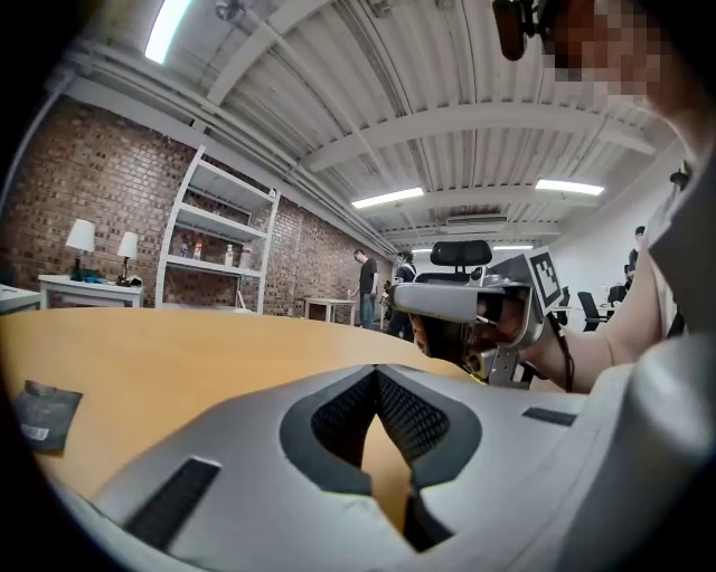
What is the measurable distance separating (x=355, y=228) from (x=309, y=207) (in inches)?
60.22

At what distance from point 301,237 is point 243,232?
1.31 m

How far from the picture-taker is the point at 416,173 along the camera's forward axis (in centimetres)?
256.5

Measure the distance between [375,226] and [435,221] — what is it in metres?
1.73

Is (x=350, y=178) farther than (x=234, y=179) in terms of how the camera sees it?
Yes

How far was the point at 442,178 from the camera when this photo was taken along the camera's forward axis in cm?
265.9

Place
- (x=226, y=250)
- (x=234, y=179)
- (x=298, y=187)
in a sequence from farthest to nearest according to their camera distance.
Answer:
(x=298, y=187) → (x=226, y=250) → (x=234, y=179)

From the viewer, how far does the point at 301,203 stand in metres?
2.73

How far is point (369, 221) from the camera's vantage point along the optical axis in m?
4.55

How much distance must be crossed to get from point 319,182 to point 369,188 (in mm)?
1096

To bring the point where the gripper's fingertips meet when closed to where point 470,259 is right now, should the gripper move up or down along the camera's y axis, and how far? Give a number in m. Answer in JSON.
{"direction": "up", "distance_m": 0.173}

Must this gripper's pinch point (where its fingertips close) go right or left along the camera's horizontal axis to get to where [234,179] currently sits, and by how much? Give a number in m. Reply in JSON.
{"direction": "left", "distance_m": 1.329}

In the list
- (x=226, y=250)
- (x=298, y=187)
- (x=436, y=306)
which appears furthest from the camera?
(x=298, y=187)

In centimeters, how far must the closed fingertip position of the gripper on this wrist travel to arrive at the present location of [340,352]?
27.2

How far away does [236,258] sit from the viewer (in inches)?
71.26

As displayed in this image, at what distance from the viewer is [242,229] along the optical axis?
1375 millimetres

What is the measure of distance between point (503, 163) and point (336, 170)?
280.4 centimetres

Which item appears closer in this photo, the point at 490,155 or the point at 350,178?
the point at 490,155

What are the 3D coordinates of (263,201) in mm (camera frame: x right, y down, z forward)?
(-1242, -904, 1651)

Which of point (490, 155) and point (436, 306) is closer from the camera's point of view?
point (436, 306)

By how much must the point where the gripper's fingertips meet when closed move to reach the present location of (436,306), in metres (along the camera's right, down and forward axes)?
(0.046, -0.031, 0.025)

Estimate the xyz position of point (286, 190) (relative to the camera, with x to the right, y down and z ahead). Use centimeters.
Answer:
(-140.6, -149.4, 245.1)

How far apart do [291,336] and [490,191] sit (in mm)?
3698

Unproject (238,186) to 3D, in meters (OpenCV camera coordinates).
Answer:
(-1.325, -0.943, 1.306)

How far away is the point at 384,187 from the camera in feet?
10.07

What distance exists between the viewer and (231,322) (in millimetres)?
440

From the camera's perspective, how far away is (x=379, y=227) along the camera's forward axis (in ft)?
16.25
